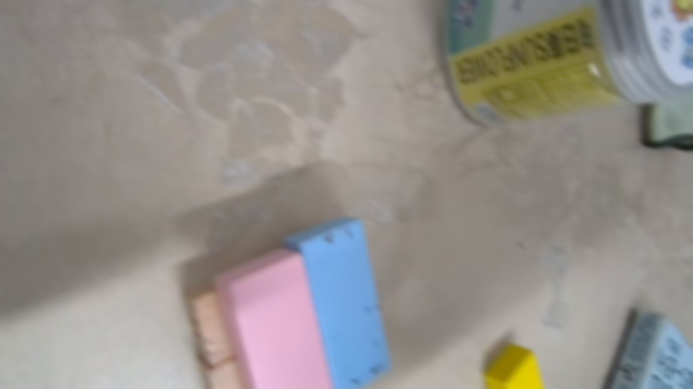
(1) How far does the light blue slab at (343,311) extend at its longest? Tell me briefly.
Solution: 6.3 cm.
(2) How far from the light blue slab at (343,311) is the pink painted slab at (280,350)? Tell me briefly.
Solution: Roughly 2.9 cm.
